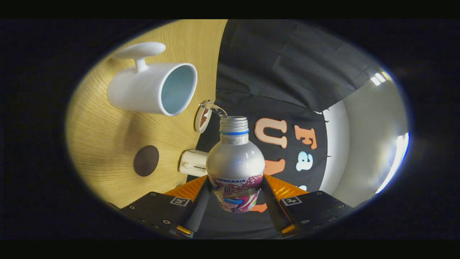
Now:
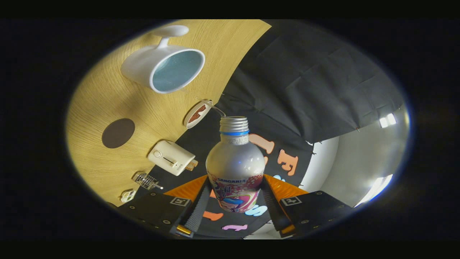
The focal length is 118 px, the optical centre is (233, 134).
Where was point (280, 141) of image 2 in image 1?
[291, 118]
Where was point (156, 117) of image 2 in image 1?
[170, 134]
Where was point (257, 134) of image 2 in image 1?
[266, 117]
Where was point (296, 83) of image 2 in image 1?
[281, 60]
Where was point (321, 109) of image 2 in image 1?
[315, 77]
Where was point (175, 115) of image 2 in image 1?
[185, 125]
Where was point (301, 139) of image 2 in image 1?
[309, 111]
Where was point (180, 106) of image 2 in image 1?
[186, 116]
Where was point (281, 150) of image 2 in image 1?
[295, 126]
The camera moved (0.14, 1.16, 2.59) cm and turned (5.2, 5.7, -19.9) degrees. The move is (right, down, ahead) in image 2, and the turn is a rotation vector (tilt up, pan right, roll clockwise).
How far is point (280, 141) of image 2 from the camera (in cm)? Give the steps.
Match in image 1: (291, 118)
Lens distortion: too large to triangulate
Depth by eye ≈ 104.1 cm
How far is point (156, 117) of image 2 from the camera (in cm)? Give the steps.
Match in image 1: (170, 134)
Lens distortion: too large to triangulate
Depth by eye ≈ 27.5 cm
